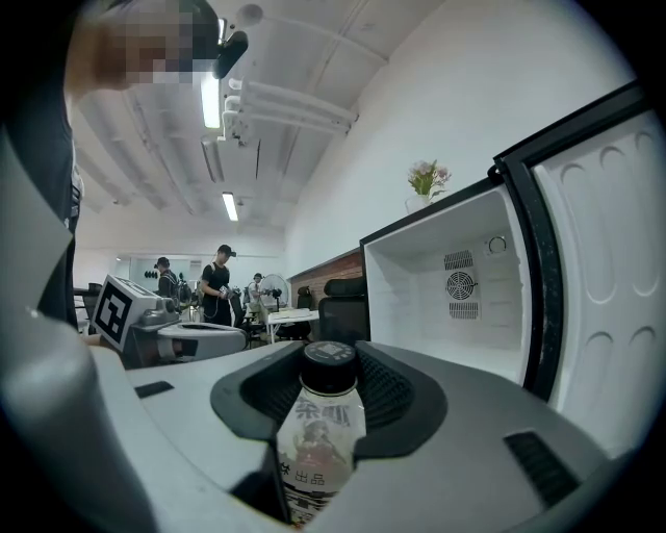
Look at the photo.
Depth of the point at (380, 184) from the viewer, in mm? Approx. 1105 mm
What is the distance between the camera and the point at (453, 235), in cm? Approx. 34.5 cm
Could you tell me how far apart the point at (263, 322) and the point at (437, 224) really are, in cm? Approx. 369.6 cm
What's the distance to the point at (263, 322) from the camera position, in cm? Approx. 325.1 cm
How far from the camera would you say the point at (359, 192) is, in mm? Approx. 1352 mm
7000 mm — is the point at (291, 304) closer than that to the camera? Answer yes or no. Yes
